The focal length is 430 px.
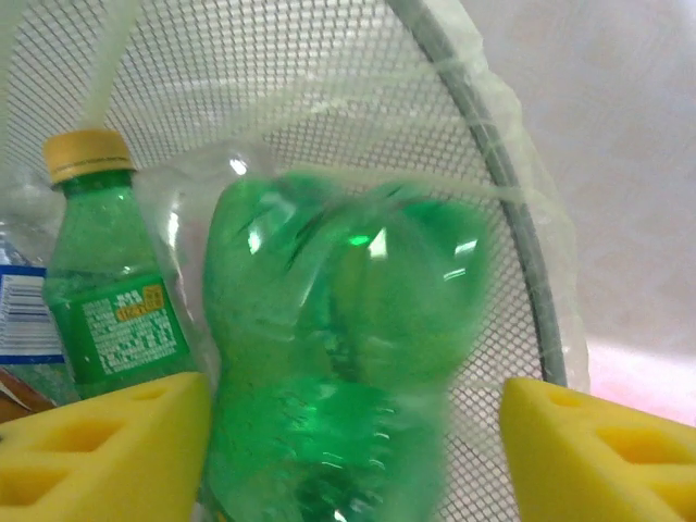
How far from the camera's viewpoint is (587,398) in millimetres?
77

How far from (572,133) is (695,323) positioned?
0.188 metres

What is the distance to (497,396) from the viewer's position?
0.167m

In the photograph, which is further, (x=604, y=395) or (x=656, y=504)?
(x=604, y=395)

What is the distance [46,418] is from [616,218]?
347 mm

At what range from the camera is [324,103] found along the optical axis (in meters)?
0.146

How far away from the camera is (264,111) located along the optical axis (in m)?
0.153

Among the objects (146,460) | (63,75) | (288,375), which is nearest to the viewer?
(146,460)

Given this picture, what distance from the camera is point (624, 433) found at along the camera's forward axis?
70mm

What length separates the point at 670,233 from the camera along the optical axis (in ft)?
0.970

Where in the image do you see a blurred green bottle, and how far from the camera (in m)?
(338, 359), 0.099 m

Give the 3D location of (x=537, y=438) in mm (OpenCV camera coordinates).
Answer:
(35, 32, 76)

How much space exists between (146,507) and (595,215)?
335 millimetres

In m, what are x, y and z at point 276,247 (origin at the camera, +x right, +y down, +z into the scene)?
(-0.017, -0.003, 0.102)

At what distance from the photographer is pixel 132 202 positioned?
0.159m

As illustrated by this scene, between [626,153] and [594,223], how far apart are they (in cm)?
5.9

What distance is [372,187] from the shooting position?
16.8 centimetres
